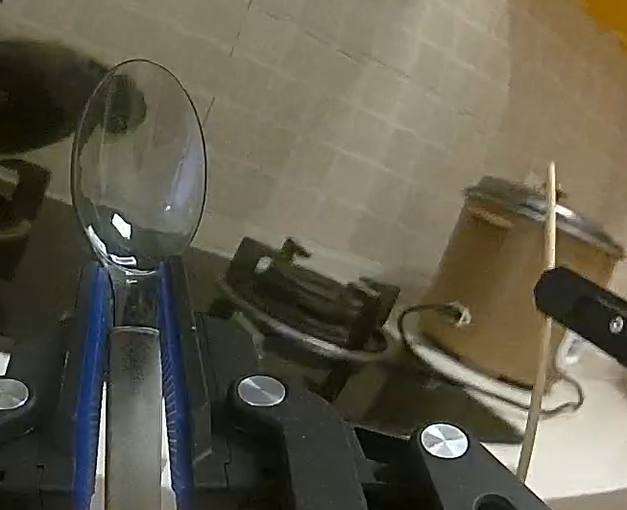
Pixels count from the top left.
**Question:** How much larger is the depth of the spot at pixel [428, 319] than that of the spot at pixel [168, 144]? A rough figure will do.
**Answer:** 70 cm

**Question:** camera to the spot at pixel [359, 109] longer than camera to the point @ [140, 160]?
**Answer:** yes

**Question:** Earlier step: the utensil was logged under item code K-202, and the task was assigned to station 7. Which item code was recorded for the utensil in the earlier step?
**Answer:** The item code recorded for the utensil was K-202.

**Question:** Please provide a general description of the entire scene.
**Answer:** The photo shows a kitchen-like setting with a dark stovetop, a black burner support and a tiled surface behind it. A gripper with blue-lined jaws holds an object with a clear, oval end. To the right are a brownish cylindrical container with a metallic rim, a dark cord and a thin, light-coloured stick.

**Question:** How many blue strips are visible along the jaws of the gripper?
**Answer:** Two blue strips.

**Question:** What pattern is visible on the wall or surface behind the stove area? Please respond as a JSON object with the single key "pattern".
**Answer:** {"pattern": "grid of tiles"}

